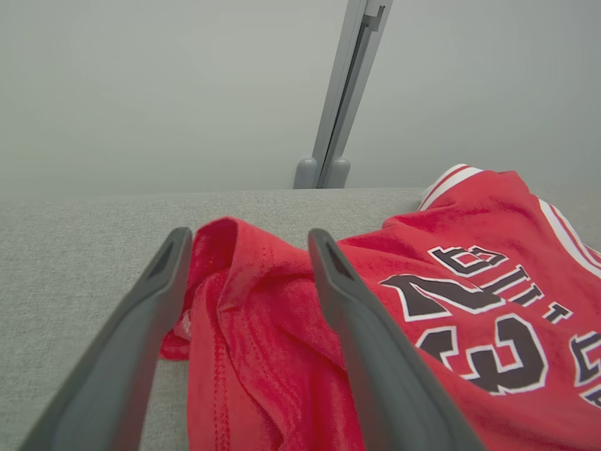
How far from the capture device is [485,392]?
6.61 inches

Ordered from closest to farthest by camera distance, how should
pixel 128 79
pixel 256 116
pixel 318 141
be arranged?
1. pixel 128 79
2. pixel 256 116
3. pixel 318 141

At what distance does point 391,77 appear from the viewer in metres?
0.534

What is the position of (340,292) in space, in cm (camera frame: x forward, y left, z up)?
(8.0, -1.0, -1.7)

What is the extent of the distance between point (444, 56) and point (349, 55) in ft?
0.533

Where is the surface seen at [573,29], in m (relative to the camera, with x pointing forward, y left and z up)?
(0.545, -0.464, 0.333)

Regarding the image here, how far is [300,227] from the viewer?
0.272m

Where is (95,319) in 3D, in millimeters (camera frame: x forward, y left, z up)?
(175, 126, -58)

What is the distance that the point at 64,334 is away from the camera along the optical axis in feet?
0.538

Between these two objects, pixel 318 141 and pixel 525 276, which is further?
pixel 318 141

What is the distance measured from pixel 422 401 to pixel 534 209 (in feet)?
0.956

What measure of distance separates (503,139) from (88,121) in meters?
0.801

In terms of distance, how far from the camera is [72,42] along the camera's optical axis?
37.7 cm

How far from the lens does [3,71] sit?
37.3 centimetres

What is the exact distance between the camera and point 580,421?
17.4 cm

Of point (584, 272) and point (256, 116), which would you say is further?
point (256, 116)

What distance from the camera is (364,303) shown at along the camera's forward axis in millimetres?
77

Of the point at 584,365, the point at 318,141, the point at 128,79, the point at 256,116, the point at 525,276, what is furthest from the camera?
the point at 318,141

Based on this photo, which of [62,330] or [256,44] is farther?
[256,44]

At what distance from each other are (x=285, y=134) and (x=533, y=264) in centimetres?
41.8

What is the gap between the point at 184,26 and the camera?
0.404 meters

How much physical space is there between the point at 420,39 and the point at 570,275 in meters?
0.411

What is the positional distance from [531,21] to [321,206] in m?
0.516
